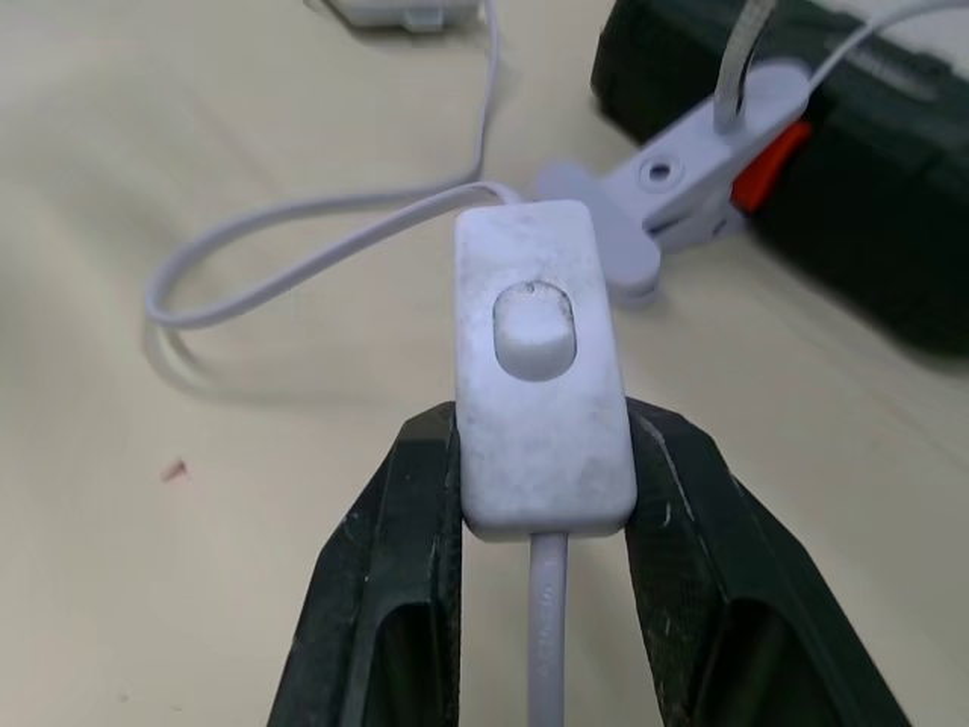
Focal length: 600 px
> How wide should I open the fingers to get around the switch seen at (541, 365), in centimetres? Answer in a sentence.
In reality, the switch seen at (541, 365) is 1.2 centimetres wide.
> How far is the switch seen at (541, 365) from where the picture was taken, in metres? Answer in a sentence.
The switch seen at (541, 365) lies at roughly 0.083 metres from the camera.
